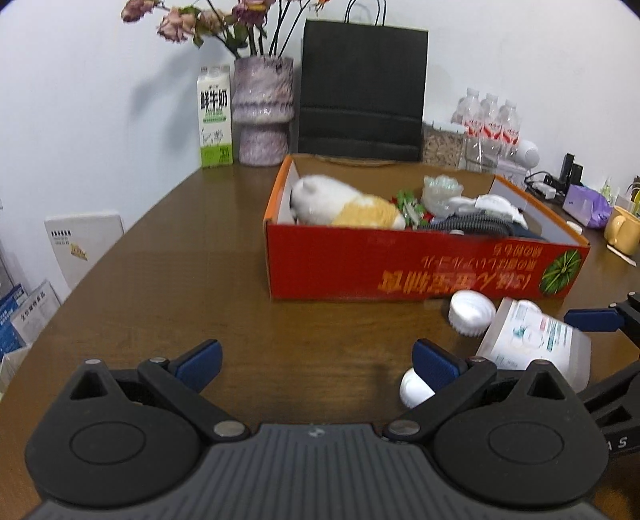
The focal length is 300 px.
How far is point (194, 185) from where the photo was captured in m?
0.510

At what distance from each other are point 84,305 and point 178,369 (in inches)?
8.61

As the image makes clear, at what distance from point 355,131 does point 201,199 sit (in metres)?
0.338

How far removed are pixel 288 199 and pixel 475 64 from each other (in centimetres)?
66.8

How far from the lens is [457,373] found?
3.82 inches

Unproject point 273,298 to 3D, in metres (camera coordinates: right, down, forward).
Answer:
(-0.037, 0.026, 0.247)

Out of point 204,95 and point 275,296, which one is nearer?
point 275,296

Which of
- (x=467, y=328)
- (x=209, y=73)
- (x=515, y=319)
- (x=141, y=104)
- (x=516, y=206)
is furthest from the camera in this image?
(x=141, y=104)

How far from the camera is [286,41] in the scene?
1.767 ft

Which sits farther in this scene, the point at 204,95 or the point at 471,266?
the point at 204,95

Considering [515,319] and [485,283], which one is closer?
[515,319]

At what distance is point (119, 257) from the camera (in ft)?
0.978

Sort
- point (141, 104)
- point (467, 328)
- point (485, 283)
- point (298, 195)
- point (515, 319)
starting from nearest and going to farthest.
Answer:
point (515, 319) → point (467, 328) → point (485, 283) → point (298, 195) → point (141, 104)

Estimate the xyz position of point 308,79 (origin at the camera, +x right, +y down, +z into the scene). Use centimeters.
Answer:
(-1.8, -37.6, 51.4)

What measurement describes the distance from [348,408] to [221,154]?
605 millimetres

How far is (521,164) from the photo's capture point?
0.632m

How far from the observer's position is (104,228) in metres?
0.808

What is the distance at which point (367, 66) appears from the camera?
0.497 meters

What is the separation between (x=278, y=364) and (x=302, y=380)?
0.021 metres

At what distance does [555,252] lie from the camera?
0.216 metres

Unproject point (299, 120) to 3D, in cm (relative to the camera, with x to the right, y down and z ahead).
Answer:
(-3.8, -30.1, 55.9)

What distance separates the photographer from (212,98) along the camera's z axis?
1.768 feet

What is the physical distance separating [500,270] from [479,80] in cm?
64.2
